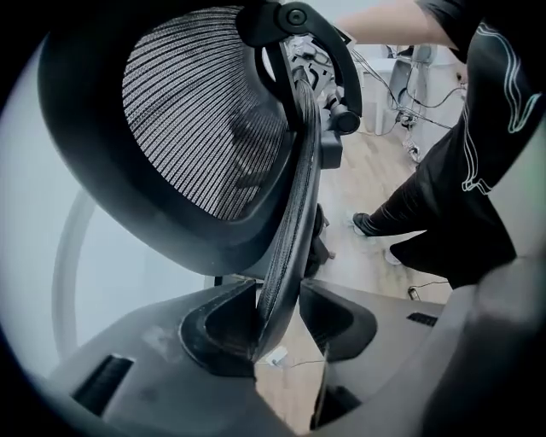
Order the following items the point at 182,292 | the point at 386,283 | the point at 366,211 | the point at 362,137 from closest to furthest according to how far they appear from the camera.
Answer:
the point at 182,292
the point at 386,283
the point at 366,211
the point at 362,137

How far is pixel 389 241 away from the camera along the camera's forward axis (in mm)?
784

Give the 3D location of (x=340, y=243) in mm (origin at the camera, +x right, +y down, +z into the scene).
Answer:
(529, 208, 956)

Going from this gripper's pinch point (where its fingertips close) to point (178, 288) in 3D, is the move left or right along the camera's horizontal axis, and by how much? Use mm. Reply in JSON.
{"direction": "left", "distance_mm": 462}

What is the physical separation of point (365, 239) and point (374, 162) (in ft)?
2.68

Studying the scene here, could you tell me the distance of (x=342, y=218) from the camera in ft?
3.38

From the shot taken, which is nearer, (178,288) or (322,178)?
(178,288)

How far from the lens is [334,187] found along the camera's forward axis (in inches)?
45.71

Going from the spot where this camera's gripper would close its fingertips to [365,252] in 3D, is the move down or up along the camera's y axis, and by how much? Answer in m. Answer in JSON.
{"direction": "down", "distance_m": 0.207}

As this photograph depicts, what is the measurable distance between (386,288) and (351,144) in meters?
1.47

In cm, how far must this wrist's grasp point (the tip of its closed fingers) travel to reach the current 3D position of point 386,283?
106.5

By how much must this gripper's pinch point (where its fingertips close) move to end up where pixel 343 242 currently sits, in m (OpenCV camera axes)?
(0.539, 0.147, 0.837)

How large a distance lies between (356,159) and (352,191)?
1.388ft

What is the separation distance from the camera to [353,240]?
0.91 m

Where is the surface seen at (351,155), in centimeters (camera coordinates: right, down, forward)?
(83.6, -67.3, 119.6)

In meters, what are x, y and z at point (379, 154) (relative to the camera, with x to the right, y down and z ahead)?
(1.114, -0.681, 1.068)

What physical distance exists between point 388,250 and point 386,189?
0.55m

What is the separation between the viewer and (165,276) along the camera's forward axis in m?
0.56

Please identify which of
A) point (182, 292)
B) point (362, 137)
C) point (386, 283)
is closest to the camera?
point (182, 292)

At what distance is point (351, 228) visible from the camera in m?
0.95

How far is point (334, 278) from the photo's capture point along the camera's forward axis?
2.850ft

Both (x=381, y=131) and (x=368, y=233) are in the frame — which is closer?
(x=368, y=233)

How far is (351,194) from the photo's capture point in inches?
41.40

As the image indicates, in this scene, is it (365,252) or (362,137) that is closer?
(365,252)

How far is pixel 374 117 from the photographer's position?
3.302 ft

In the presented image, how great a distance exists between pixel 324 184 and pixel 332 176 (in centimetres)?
12.8

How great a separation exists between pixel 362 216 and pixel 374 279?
47.4cm
